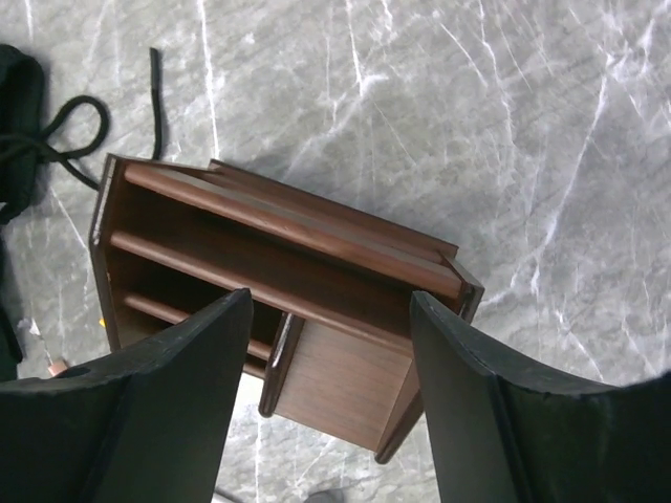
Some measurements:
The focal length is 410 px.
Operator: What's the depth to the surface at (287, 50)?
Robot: Maybe 12.3 in.
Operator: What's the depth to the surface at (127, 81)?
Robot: Maybe 13.0 in.
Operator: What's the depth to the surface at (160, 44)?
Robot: Maybe 12.7 in.
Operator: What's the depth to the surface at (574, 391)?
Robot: Maybe 2.4 in.
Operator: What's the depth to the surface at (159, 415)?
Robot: Maybe 3.2 in.
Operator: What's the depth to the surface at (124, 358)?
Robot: Maybe 3.4 in.
